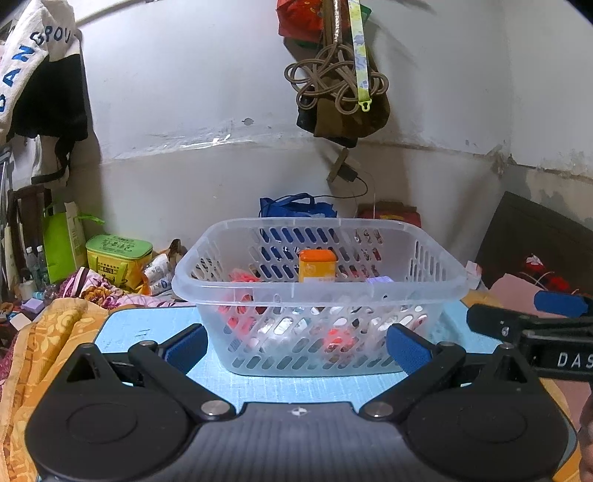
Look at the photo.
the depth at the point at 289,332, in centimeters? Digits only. 24.8
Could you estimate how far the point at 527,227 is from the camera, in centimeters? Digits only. 84.5
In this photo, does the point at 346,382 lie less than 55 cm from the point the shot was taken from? yes
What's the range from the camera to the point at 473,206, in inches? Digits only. 41.8
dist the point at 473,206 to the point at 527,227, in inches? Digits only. 11.3
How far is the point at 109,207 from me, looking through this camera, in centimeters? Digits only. 92.3
